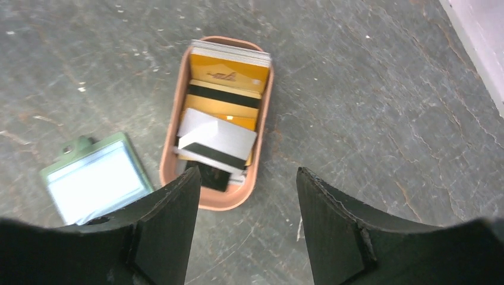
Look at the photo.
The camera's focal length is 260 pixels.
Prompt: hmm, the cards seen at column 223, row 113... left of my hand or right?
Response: left

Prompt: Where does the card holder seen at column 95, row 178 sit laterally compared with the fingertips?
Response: left: 0.178 meters

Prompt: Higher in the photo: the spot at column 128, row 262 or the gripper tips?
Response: the gripper tips

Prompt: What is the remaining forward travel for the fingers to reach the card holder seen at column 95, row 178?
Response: 0.074 meters

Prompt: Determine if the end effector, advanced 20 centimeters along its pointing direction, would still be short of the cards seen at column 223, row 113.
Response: no

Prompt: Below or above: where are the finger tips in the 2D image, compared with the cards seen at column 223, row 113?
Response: below

